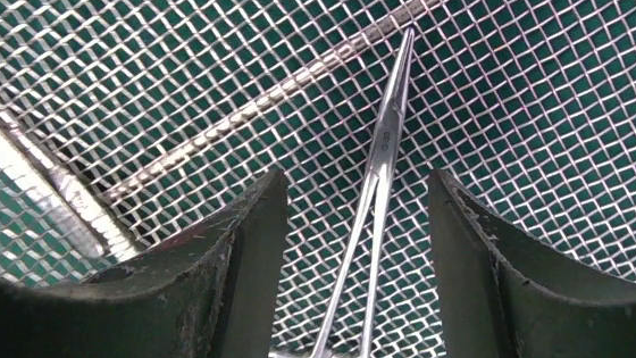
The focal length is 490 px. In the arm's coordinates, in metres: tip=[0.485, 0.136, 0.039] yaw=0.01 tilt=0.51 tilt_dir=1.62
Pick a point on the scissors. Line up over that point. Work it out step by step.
Scissors: pixel (385, 144)
Going straight down, the gripper lands at: (358, 162)
Offset right in the image: about 0.008 m
Offset up in the image: about 0.007 m
Image right, in the arm's axes = (cos(yaw), sin(yaw)) = (cos(0.01), sin(0.01)) = (1.000, 0.010)
Image up, in the arm's axes = (-sin(yaw), cos(yaw)) = (-0.010, 1.000)
Move = offset right * image right + offset up * image up = 0.008 * (1.000, 0.010) + 0.007 * (-0.010, 1.000) = (0.008, 0.007) m
Target = tip + move = (0.485, 0.136) + (0.008, 0.007) = (0.493, 0.143) m
Distance to move = sqrt(0.008^2 + 0.007^2) = 0.011 m
Lined up already (within 0.02 m)? 0.011 < 0.02, so yes
